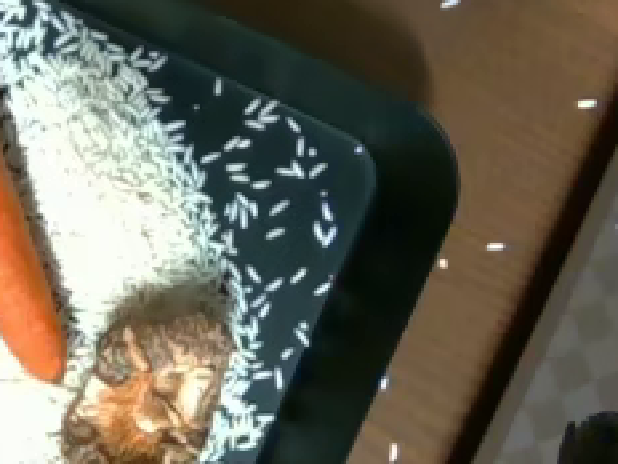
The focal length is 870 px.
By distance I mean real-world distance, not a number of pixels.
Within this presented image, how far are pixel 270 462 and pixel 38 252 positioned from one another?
10.0 cm

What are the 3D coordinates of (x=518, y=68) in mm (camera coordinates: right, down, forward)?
(68, -55, 300)

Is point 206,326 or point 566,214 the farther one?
point 566,214

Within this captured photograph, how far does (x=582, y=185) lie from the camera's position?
310mm

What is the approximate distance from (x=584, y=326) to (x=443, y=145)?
0.315 feet

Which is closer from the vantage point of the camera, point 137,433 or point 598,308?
point 137,433

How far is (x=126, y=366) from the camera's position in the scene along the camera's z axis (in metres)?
0.251

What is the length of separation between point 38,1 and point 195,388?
12.6 centimetres

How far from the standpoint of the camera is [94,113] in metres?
0.261

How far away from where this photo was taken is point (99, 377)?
0.831ft

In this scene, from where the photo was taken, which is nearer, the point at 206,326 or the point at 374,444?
the point at 206,326

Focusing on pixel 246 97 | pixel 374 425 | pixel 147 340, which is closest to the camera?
pixel 147 340

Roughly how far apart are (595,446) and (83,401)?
18.5cm

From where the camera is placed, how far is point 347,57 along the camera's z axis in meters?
0.284

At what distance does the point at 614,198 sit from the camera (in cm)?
30.8

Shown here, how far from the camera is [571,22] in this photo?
0.998 ft

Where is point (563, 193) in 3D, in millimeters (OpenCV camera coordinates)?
(83, -14, 308)

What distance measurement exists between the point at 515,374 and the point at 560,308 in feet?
0.087

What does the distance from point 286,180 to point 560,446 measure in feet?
0.418

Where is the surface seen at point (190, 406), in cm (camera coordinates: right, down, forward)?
(-3.5, 5.1, 25.5)

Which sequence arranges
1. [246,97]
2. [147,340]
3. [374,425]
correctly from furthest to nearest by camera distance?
[374,425] → [246,97] → [147,340]

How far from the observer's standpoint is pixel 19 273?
0.243 meters

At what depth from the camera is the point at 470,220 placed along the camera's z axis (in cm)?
30.0
